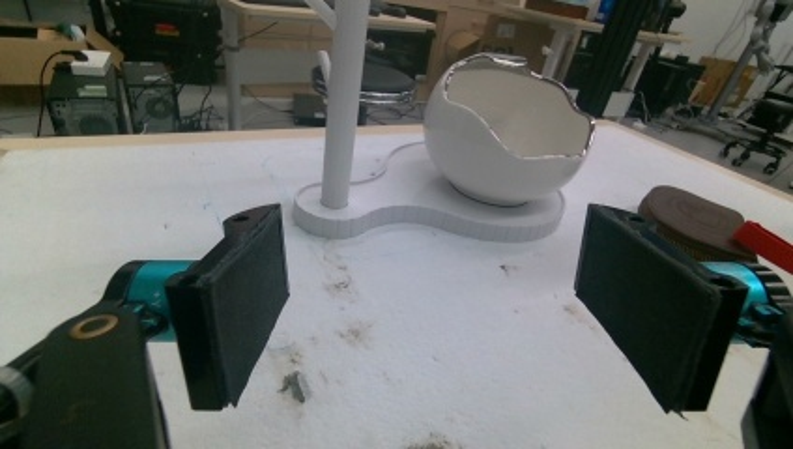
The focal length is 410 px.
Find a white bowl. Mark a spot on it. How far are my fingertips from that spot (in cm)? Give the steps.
Where the fingertips would meet: at (431, 251), depth ≈ 11.4 cm
White bowl: at (507, 128), depth ≈ 38.4 cm
Ahead = object depth − fingertip depth = 38.4 − 11.4 = 27.0 cm
Right of the fingertips ≈ 9.6 cm
Down from the fingertips ≈ -9.9 cm
Total distance = √(ahead² + right² + down²) = √(27.0² + 9.6² + (-9.9)²) = 30.3 cm
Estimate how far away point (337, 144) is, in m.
0.270
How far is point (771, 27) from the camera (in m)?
3.221
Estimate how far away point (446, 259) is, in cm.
28.7
